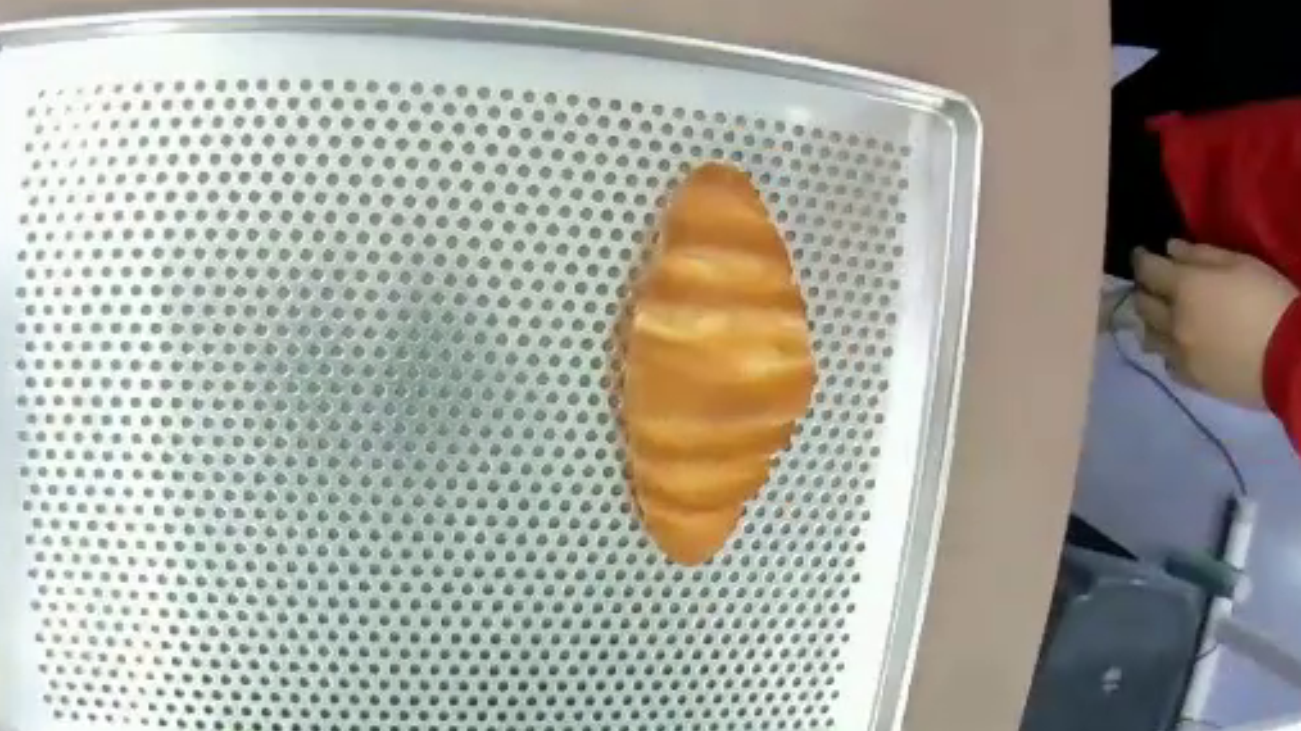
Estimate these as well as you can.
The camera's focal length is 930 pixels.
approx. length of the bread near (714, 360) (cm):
12.8
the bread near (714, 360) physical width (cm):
7.1
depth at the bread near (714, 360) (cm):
30.7
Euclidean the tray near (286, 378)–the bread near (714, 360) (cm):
15.5
